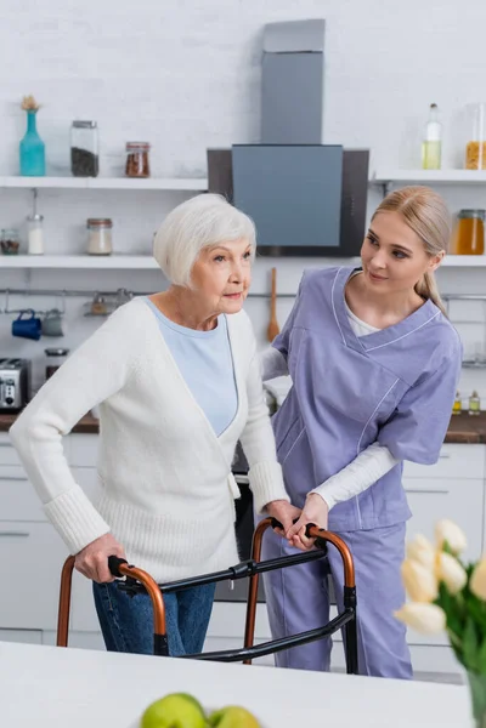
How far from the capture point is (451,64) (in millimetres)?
3670

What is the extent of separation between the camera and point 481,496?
3.21 m

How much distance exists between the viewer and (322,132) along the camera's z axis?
3.59 meters

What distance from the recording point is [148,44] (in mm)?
3684

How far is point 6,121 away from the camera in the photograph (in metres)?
3.75

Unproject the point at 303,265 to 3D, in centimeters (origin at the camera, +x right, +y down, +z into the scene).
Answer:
(24, -40, 376)

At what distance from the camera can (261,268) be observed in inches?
148

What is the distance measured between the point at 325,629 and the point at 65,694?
45 centimetres

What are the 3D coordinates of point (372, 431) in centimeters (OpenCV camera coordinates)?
(29, 15, 204)

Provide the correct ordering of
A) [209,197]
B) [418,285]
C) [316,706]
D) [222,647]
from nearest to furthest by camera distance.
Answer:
[316,706] < [209,197] < [418,285] < [222,647]

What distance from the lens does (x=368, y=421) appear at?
202 cm

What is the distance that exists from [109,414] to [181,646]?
0.45 m

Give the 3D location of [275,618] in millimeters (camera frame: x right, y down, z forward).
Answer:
(73, 578, 2102)

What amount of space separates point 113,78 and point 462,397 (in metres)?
1.91

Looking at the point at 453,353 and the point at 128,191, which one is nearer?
the point at 453,353

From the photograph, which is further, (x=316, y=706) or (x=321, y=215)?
(x=321, y=215)

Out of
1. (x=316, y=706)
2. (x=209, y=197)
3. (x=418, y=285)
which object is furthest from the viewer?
(x=418, y=285)

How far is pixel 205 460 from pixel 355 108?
2365mm

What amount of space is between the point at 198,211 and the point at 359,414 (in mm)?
614

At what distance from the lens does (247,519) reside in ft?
10.4

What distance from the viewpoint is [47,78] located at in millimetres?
3711

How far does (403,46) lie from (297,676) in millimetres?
2982

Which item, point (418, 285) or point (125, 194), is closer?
point (418, 285)
